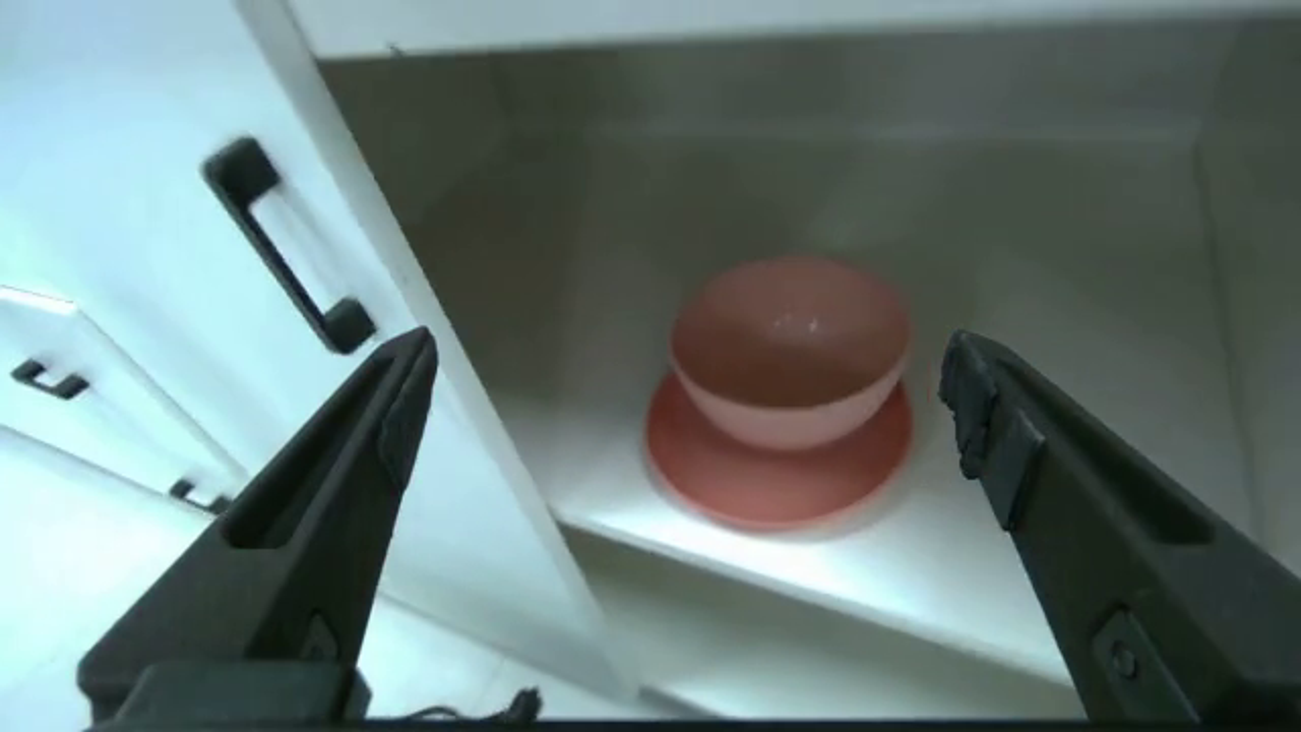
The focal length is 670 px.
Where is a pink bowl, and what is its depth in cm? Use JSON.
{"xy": [793, 328], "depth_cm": 42.5}
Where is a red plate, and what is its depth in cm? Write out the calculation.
Position in the image: (761, 489)
Endpoints: (650, 450), (902, 461)
Apparent size = √((902 − 650)² + (461 − 450)²) = 252 px
True size ≈ 14.5 cm
Distance from the camera = focal length × true size / apparent size = 670 × 14.5 / 252 = 38.6 cm
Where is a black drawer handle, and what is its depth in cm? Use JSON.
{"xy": [74, 385], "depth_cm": 62.0}
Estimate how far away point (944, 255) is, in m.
0.48
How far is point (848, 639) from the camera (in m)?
0.58
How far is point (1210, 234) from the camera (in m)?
0.43
